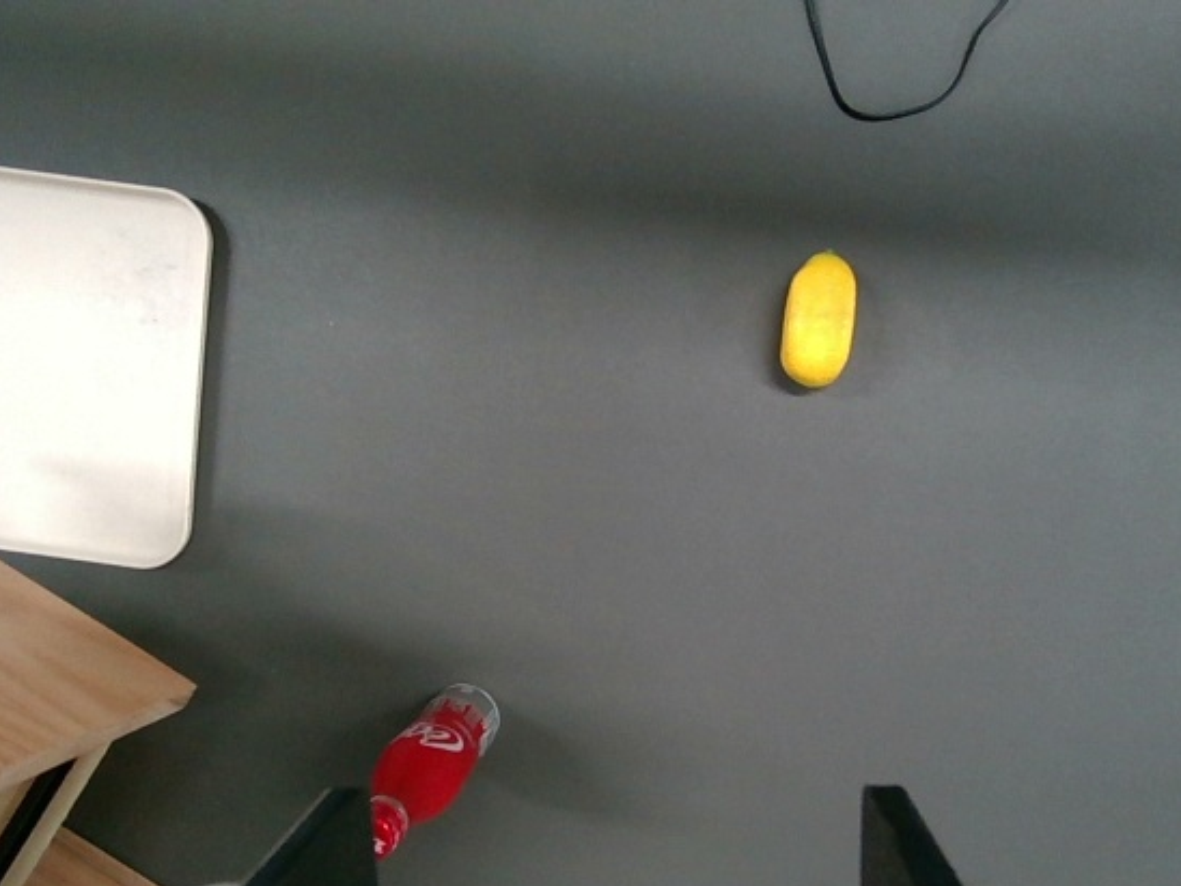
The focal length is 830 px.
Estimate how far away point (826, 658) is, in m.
0.612
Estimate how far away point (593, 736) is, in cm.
61.9
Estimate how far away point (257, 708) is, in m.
0.620
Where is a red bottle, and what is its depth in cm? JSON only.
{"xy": [432, 768], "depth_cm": 49.4}
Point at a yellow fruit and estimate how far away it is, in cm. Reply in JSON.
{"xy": [817, 322], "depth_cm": 53.9}
